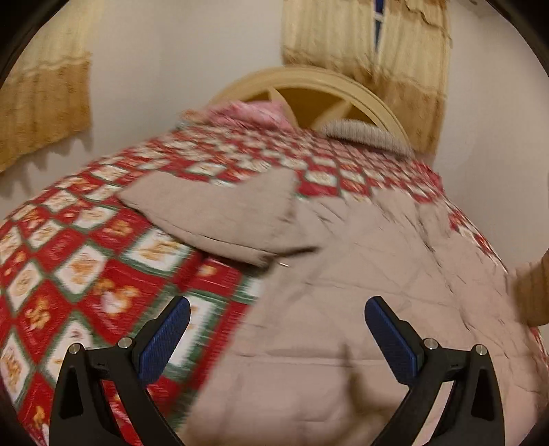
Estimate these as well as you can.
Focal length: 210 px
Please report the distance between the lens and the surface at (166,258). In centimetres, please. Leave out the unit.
22.8
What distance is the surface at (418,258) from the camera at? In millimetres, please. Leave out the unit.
262
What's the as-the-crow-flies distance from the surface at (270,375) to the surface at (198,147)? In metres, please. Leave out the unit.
0.752
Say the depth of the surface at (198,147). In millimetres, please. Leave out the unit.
677
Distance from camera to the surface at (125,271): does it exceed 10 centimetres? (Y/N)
Y.
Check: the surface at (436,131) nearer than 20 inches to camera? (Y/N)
N.
